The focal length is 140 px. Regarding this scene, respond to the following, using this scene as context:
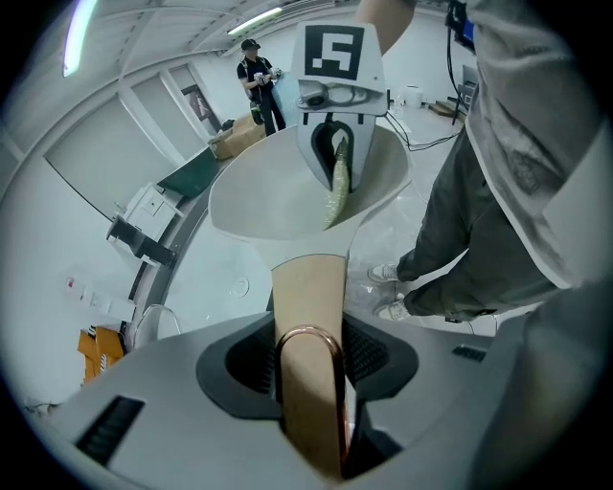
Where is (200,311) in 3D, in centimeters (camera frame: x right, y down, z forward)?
(-21.1, 14.2, 23.8)

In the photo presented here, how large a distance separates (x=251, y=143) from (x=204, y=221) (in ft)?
8.625

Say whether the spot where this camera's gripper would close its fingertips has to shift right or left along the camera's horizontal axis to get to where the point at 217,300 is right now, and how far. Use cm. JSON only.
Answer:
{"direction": "left", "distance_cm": 17.7}

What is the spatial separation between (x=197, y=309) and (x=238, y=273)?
4.79 inches

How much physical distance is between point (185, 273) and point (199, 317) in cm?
13.0

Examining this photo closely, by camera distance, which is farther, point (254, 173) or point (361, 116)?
point (254, 173)

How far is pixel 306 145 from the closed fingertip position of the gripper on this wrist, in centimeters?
18.9

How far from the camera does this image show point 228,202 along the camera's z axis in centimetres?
21.1

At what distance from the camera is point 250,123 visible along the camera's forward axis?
7.197 ft

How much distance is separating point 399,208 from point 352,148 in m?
1.194

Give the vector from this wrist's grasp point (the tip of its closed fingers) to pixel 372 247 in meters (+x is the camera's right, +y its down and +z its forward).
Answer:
(0.469, -0.010, 0.869)

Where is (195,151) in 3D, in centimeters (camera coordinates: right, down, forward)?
(-248.7, -204.4, 250.5)

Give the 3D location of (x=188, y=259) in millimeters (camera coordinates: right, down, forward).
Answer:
(-304, 48, 314)

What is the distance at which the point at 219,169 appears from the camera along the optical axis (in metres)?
2.599

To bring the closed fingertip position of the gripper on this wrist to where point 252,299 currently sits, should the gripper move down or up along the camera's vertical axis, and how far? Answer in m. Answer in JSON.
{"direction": "down", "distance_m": 0.048}

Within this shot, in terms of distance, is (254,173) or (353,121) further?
(254,173)

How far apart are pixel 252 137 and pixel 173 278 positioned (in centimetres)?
280.0

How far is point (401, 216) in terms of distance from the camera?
1036mm

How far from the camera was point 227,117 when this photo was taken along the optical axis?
2.829 metres

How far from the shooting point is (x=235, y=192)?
23.2cm

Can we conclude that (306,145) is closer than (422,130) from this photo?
Yes

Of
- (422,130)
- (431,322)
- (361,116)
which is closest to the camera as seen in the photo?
(361,116)

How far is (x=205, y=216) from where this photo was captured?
1.259 ft

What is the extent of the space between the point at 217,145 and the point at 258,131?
3.428 ft

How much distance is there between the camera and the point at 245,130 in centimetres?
209.8

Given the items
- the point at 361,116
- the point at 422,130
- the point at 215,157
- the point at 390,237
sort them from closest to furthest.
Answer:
the point at 361,116 < the point at 390,237 < the point at 422,130 < the point at 215,157

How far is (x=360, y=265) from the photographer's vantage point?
0.938 meters
